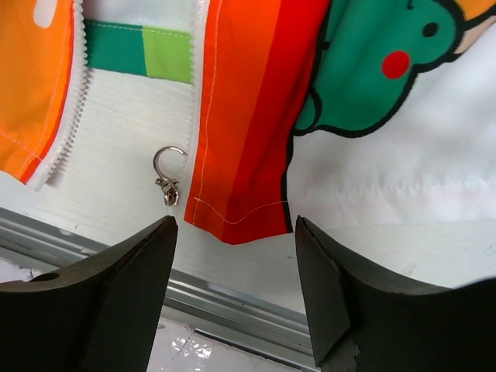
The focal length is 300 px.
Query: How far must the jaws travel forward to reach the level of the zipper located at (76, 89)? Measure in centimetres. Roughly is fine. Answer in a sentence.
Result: Looking down the gripper's axis, the fingertips are behind the zipper located at (76, 89) by 6 centimetres.
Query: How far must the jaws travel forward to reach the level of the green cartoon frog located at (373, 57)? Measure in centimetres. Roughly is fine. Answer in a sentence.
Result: Looking down the gripper's axis, the fingertips are behind the green cartoon frog located at (373, 57) by 4 centimetres.
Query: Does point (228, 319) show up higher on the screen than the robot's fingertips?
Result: No.
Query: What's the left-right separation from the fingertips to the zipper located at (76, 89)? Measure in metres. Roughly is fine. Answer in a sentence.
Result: The side-to-side move that centers the gripper on the zipper located at (76, 89) is 0.08 metres left.
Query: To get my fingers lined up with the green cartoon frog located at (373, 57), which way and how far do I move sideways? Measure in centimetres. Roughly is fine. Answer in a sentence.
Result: The TCP must translate sideways to align with the green cartoon frog located at (373, 57), by 6 centimetres right.
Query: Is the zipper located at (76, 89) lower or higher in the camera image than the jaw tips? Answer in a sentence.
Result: In the camera image, the zipper located at (76, 89) appears higher than the jaw tips.
